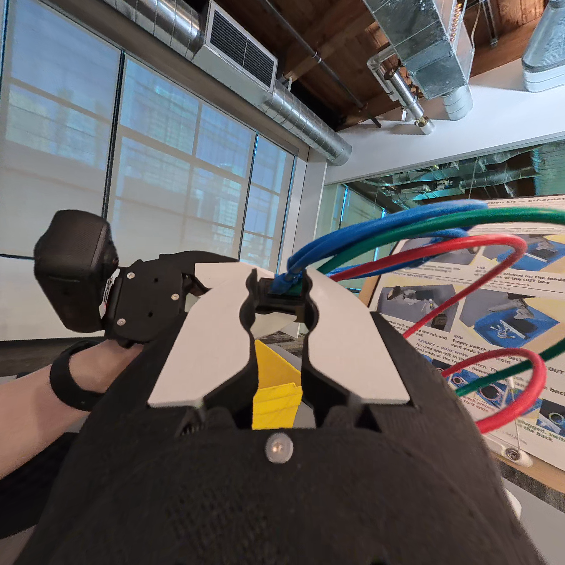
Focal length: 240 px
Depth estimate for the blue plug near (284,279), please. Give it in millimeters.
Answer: 167 mm.
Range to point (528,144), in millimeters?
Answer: 2030 mm.
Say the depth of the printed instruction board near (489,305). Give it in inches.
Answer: 13.7 in.
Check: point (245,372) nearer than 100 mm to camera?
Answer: Yes.
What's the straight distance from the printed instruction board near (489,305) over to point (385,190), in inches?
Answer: 178.1 in.
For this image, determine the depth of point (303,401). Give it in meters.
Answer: 0.548 m.
